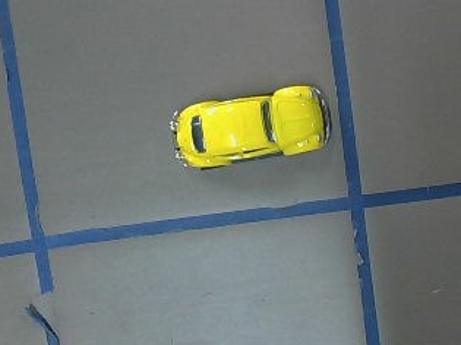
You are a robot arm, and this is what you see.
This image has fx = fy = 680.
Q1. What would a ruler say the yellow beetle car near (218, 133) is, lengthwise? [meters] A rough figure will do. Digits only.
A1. 0.11

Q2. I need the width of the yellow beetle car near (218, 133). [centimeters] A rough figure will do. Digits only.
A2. 4

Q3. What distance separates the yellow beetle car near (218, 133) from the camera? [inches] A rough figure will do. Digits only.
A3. 18

